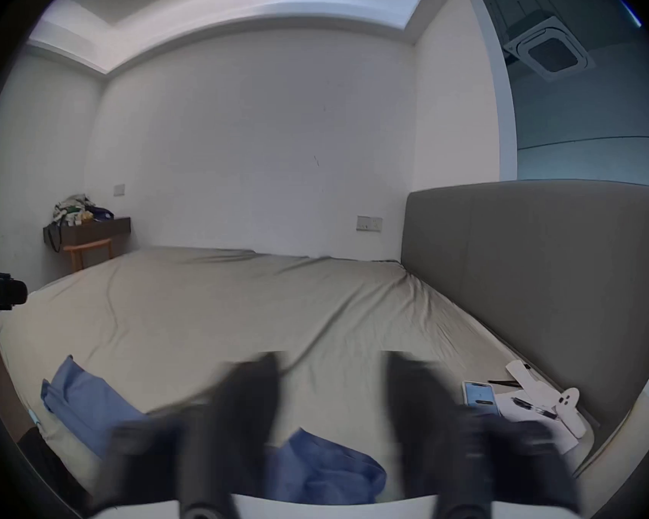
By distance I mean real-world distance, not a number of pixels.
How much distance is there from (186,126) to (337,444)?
77.62 inches

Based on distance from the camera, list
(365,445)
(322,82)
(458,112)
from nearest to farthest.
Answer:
(365,445)
(458,112)
(322,82)

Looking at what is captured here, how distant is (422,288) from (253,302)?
759mm

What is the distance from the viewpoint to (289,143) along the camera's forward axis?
1.321 m

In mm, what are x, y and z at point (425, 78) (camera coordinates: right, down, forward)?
(684, -1284, 1061)

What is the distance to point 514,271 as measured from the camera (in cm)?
46.8

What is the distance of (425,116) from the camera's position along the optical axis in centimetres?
114.2

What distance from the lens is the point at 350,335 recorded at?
578 mm

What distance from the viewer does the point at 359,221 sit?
4.749ft

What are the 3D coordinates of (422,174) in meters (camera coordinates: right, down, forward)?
(0.628, -0.556, 1.241)

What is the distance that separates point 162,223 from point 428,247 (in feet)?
6.240

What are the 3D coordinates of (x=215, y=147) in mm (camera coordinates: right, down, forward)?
(-794, -801, 1309)

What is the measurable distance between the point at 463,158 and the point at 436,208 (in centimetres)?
29.0

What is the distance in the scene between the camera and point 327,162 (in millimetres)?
1357

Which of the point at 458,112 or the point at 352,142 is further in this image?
the point at 352,142

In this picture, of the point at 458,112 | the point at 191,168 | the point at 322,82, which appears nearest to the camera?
the point at 458,112

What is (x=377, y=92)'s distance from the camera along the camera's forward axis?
1.231 meters

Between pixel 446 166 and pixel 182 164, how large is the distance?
1777 millimetres

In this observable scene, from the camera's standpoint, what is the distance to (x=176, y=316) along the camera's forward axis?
1.848 feet

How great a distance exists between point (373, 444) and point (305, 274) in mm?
880

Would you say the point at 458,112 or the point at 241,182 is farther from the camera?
the point at 241,182

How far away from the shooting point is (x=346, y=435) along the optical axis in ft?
0.896

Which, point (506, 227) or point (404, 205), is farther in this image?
point (404, 205)
